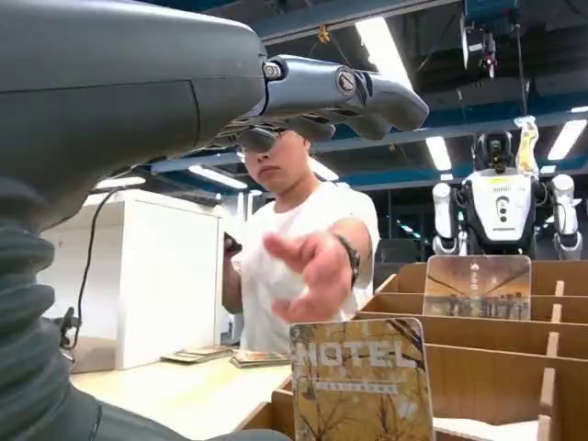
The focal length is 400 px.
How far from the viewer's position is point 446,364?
0.149m

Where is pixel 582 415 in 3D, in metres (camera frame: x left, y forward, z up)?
(-0.096, 0.126, -0.065)

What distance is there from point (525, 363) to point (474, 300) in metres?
0.051

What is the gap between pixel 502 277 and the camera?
18.6cm

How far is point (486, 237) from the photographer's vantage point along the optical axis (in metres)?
1.933

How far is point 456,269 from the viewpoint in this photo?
0.197 metres

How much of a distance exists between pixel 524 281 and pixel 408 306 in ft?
0.188

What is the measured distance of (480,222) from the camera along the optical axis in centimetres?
195.5

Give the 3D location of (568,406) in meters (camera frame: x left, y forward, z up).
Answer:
(-0.093, 0.129, -0.063)

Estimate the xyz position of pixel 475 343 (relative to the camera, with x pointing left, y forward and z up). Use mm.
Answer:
(-78, 166, -53)

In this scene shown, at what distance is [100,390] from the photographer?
0.442m

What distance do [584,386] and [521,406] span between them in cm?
2.2

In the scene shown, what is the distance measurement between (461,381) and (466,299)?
1.99 inches

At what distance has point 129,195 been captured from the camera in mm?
554

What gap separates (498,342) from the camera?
0.529ft

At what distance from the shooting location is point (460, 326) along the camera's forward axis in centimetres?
17.0
